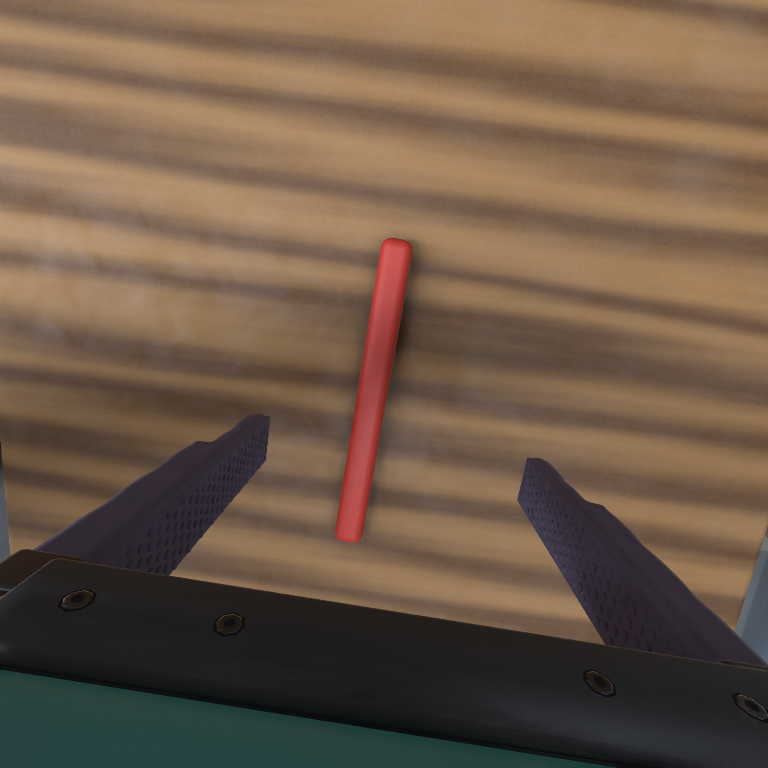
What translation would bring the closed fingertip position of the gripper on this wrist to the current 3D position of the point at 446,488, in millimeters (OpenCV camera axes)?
(50, 55, 156)

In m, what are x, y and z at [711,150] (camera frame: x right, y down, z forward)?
(0.243, -0.174, 0.302)

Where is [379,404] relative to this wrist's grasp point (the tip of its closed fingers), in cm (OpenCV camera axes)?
(-0.9, -2.1, 12.5)

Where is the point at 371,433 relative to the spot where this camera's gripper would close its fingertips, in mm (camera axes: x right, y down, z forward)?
(-16, 3, 129)

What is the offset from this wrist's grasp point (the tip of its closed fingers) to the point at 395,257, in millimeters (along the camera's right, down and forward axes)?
(3, -133, 101)

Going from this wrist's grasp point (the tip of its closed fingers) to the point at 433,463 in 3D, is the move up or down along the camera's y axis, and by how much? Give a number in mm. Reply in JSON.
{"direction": "down", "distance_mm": 32}

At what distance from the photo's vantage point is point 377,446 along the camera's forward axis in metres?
0.341

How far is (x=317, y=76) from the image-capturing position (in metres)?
0.300

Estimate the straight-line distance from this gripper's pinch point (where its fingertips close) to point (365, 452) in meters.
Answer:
0.135

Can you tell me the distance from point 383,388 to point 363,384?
16 mm

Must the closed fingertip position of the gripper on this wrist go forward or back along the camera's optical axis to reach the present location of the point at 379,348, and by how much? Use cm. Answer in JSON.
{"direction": "forward", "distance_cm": 11.5}

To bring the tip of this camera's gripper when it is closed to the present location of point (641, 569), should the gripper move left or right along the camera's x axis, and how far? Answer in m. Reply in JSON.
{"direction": "right", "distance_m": 0.068}

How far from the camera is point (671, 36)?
0.946 ft

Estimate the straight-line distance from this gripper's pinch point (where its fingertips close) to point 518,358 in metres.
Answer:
0.179

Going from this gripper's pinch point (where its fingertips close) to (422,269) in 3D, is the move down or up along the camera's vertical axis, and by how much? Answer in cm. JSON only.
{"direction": "up", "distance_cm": 12.9}

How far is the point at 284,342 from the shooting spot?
34.0 cm

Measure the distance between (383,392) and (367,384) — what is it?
1.5 cm

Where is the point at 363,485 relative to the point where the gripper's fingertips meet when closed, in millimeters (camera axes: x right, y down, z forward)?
(-23, 48, 139)

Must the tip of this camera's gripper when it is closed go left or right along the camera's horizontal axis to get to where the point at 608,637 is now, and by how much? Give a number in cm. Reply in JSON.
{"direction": "right", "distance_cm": 6.0}

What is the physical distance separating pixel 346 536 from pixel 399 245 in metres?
0.245
